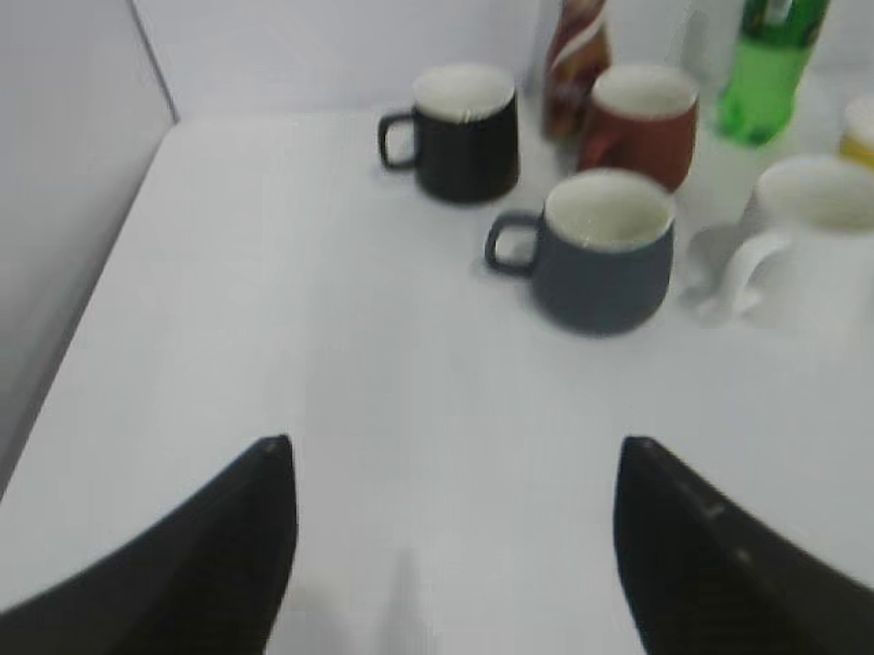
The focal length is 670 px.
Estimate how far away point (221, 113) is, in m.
0.680
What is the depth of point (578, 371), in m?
0.427
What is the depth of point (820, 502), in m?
0.357
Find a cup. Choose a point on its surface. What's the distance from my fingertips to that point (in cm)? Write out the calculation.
Where the fingertips would meet: at (449, 481), depth ≈ 12.0 cm
Cup: at (598, 251), depth ≈ 39.0 cm
Ahead = object depth − fingertip depth = 39.0 − 12.0 = 27.0 cm
Right of the fingertips ≈ 9.2 cm
Down from the fingertips ≈ -6.3 cm
Total distance = √(ahead² + right² + down²) = √(27.0² + 9.2² + (-6.3)²) = 29.2 cm
